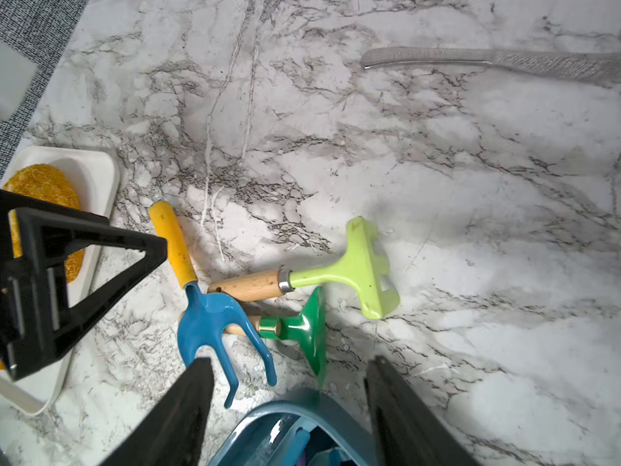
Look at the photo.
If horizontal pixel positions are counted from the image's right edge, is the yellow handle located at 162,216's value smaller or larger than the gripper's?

Larger

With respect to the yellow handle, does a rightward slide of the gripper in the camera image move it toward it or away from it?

Away from it

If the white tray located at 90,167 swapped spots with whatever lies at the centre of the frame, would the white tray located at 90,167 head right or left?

Right

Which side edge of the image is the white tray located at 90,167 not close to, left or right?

Right

